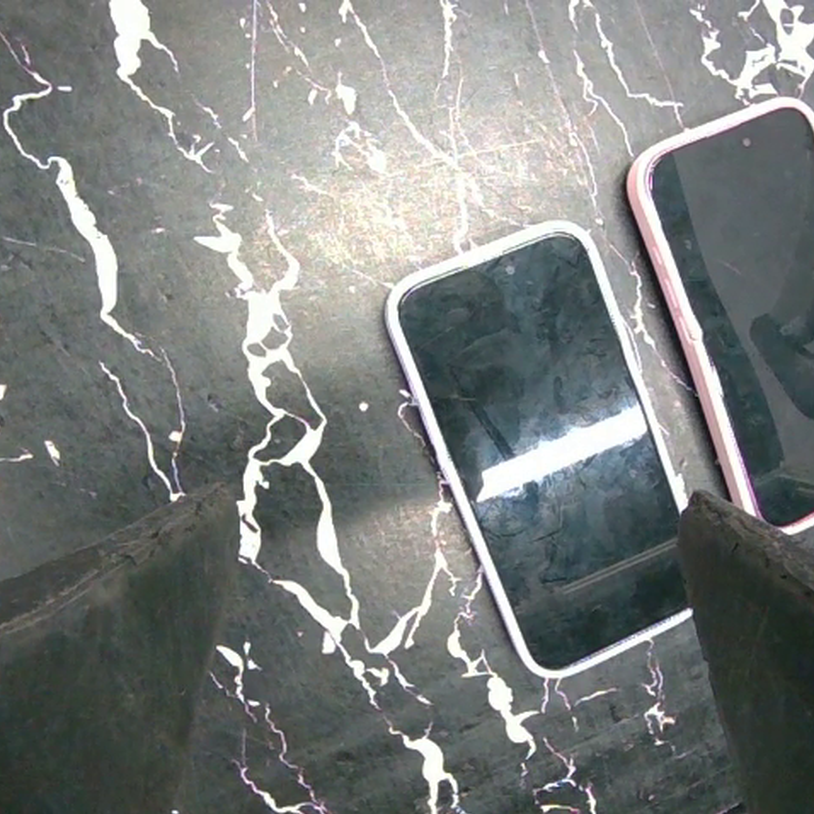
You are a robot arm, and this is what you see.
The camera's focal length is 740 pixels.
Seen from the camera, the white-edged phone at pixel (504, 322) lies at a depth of 24.8 cm.
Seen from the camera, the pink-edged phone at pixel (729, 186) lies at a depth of 25.8 cm.
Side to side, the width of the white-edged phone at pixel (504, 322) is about 7.6 cm.
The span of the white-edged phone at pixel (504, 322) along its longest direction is 15.1 cm.
